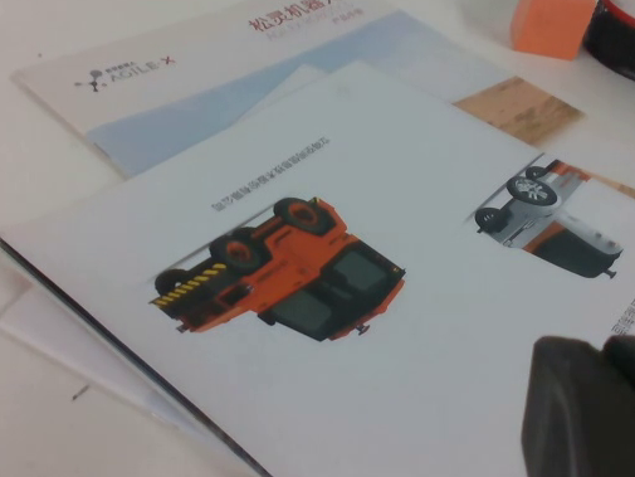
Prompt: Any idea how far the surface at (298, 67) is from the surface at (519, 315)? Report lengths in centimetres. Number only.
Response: 19.6

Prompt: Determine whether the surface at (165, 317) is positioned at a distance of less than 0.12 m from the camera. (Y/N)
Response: N

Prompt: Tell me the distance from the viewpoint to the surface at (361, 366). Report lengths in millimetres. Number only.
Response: 263

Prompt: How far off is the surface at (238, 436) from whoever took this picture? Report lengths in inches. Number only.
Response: 9.4

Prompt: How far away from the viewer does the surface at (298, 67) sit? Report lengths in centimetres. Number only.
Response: 41.4

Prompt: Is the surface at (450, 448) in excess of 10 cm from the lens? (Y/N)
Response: Y

